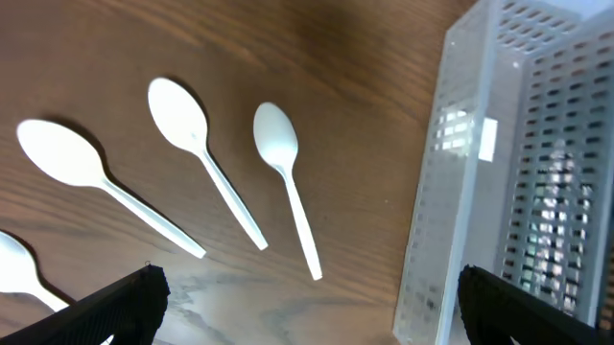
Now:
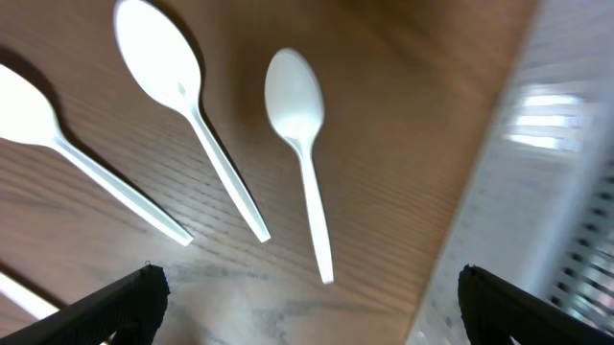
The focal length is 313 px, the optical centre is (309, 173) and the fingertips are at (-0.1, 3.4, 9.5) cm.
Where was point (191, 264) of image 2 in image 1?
[205, 275]
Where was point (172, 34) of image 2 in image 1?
[187, 99]
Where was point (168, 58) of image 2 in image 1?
[184, 115]
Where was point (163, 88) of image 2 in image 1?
[180, 136]
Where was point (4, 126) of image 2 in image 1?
[65, 174]
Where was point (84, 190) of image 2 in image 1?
[121, 219]
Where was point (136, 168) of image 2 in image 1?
[161, 198]
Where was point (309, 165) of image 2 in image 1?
[292, 184]
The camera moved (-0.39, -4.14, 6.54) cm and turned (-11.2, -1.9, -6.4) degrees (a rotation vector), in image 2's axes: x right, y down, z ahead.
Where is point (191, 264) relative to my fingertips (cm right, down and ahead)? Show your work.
In image 1: (205, 275)
Lens distortion: small
With the camera's turn undone = (205, 275) rotated by (11.2, 1.9, 6.4) degrees = (213, 199)
Disparity in y = 199 - 264 = -65 px
Pixels from centre = 199 - 173 = 26 px
Depth = (focal length * move down - pixels from centre * move ahead) / disparity = (313 * (-4.14) - 26 * 6.54) / (-65) = (-1295.82 - 170.04) / (-65) = -1465.86 / (-65) = 22.6 cm
Right of the camera ~ -8.6 cm
Down from the camera ~ 6.7 cm
Offset = (right, down, depth) - fingertips = (-8.6, 6.7, 22.6) - (-0.1, 3.4, 9.5) = (-8.5, 3.3, 13.1) cm
Would closing now pinch that exact spot? no
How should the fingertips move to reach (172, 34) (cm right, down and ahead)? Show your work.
In image 1: (187, 99)
Lens distortion: small
With the camera's turn undone = (187, 99) rotated by (11.2, 1.9, 6.4) degrees = (203, 18)
Disparity in x = 203 - 172 = 31 px
Pixels from centre = 203 - 309 = -106 px
Depth = (focal length * move right - pixels from centre * move ahead) / disparity = (313 * (-0.39) - (-106) * 6.54) / 31 = (-122.07 - (-693.24)) / 31 = 571.17 / 31 = 18.4 cm
Right of the camera = (x - centre x) * depth / focal length = (172 - 309) * 18.4 / 313 = -8.1 cm
Down from the camera = (y - centre y) * depth / focal length = (34 - 173) * 18.4 / 313 = -8.2 cm
Offset = (right, down, depth) - fingertips = (-8.1, -8.2, 18.4) - (-0.1, 3.4, 9.5) = (-8.0, -11.6, 8.9) cm
Would closing now pinch that exact spot? no
